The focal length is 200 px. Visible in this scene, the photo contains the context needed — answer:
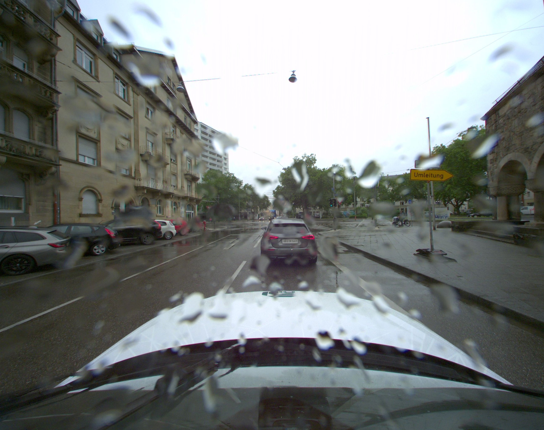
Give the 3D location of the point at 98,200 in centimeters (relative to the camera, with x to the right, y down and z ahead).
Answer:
(-1418, -106, 1628)

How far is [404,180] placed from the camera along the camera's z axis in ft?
21.2

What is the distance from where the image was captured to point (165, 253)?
15295mm

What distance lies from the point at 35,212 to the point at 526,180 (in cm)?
2530

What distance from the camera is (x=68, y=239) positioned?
735cm

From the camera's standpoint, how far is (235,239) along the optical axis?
14.3m

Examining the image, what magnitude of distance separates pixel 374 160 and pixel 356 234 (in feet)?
26.4

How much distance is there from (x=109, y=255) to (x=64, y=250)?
2.53 meters

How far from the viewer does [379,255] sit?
6.90 m

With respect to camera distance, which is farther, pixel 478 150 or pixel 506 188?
pixel 506 188

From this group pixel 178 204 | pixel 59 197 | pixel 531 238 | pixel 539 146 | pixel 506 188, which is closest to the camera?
pixel 531 238

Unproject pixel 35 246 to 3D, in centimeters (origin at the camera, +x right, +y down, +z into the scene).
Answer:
(-779, 105, 661)

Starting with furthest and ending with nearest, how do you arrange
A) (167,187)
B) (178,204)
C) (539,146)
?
(178,204)
(167,187)
(539,146)

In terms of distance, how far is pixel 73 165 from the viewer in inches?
564

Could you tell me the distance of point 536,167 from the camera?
8498 mm

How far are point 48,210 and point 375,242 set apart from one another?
19.1 meters

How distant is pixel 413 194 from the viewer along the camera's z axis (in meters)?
75.7

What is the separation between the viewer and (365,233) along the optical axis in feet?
45.3

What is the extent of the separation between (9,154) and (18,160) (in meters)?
0.81

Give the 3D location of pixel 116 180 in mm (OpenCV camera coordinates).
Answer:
(-14154, -2952, 18051)

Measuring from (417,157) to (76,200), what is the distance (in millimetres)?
20236

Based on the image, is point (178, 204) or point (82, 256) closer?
point (82, 256)

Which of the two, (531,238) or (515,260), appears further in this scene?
(531,238)
